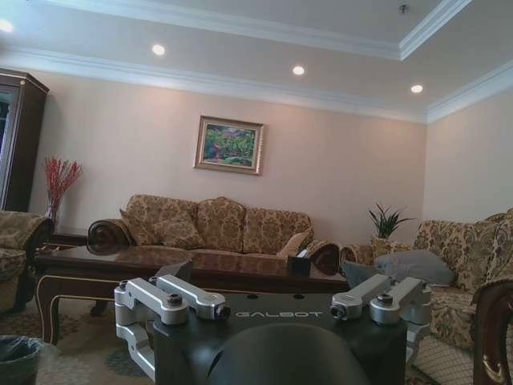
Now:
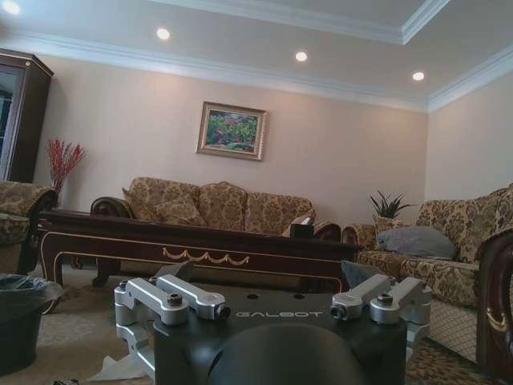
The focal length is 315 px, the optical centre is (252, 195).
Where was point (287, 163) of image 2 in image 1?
[285, 177]
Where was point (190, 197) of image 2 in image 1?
[188, 215]
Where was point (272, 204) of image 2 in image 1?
[270, 220]
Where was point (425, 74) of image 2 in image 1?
[423, 86]
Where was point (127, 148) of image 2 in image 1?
[125, 164]
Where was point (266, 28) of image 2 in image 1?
[263, 45]
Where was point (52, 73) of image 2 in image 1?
[48, 89]
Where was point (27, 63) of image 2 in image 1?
[22, 82]
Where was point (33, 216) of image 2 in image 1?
[29, 248]
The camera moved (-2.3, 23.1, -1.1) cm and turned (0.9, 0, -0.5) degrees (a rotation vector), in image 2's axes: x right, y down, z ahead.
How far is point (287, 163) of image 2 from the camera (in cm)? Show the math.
In image 1: (285, 177)
Lens distortion: small
Without the rotation = (285, 177) rotated by (-0.9, 0, 0.5) degrees = (285, 182)
Shift in y = 182 − 163 = 19 px
Pixels from centre = 182 − 195 = -13 px
Depth = (focal length × move down − pixels from centre × move ahead) ÷ shift = (315 × 23.1 − (-13) × (-1.1)) ÷ 19 = (7276.5 − 14.3) ÷ 19 = 7262.2 ÷ 19 = 382.2 cm
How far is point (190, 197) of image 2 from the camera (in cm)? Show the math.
In image 1: (188, 215)
Lens distortion: small
Without the rotation = (188, 215) rotated by (-0.9, 0, 0.5) degrees = (188, 219)
Shift in y = 219 − 197 = 22 px
Pixels from centre = 219 − 195 = 24 px
Depth = (focal length × move down − pixels from centre × move ahead) ÷ shift = (315 × 23.1 − 24 × (-1.1)) ÷ 22 = (7276.5 − (-26.4)) ÷ 22 = 7302.9 ÷ 22 = 331.9 cm
